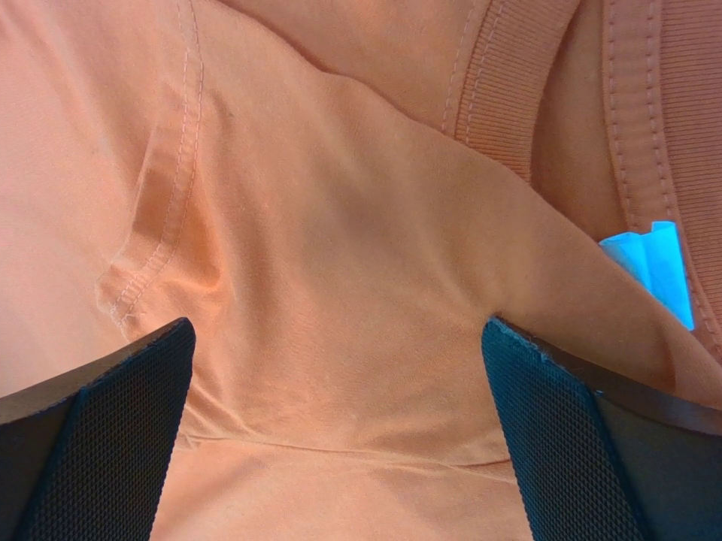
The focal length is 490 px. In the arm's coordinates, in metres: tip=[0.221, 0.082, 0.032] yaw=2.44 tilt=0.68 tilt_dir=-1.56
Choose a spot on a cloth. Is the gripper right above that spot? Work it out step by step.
Cloth: at (321, 226)
Where the gripper would land: (361, 306)
Offset right in the picture ≈ -0.015 m
Offset up in the picture ≈ 0.025 m
Picture right, in the arm's axes = (cos(yaw), sin(yaw)) = (cos(2.44), sin(2.44)) = (-0.764, 0.645)
Picture up, in the arm's axes = (-sin(yaw), cos(yaw)) = (-0.645, -0.764)
Move = offset right * picture right + offset up * picture up = -0.015 * (-0.764, 0.645) + 0.025 * (-0.645, -0.764) = (-0.005, -0.029) m
Goal = tip + move = (0.221, 0.082) + (-0.005, -0.029) = (0.216, 0.053) m
Distance to move = sqrt((-0.005)^2 + (-0.029)^2) = 0.029 m
Lined up (within 0.02 m)? 0.029 >= 0.02, so no
